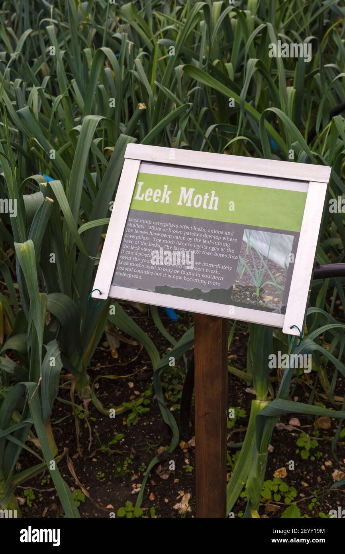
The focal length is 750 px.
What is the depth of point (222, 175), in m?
1.254
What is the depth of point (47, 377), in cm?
138.2
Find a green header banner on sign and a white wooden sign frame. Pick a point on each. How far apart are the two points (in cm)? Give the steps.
Green header banner on sign: at (218, 201), depth ~ 124.7 cm
White wooden sign frame: at (232, 167), depth ~ 124.1 cm
Difference in the image plane ~ 6.0 cm
Depth difference = 124.7 - 124.1 = 0.6 cm
Total distance = sqrt(difference in the image plane**2 + depth difference**2) = sqrt(6.0**2 + 0.6**2) = 6.0 cm
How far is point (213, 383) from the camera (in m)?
1.343
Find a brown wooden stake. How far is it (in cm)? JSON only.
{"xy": [211, 415], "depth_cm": 136.0}
